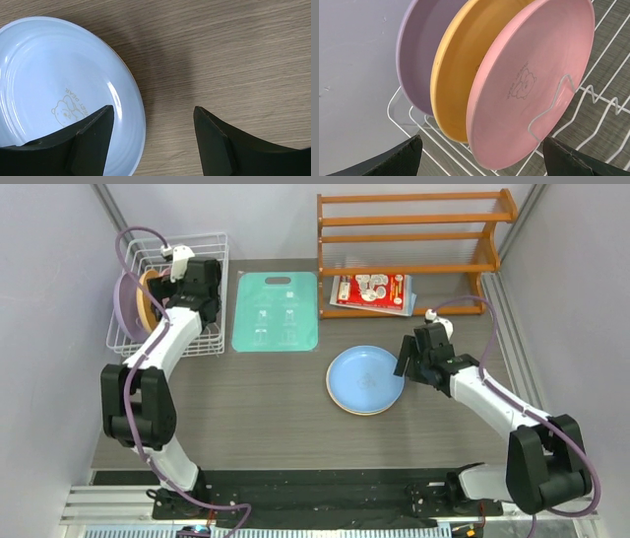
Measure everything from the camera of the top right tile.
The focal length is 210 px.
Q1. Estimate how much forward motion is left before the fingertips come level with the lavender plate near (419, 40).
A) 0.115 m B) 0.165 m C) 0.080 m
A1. A

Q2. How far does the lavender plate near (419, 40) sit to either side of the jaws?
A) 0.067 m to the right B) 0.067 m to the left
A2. B

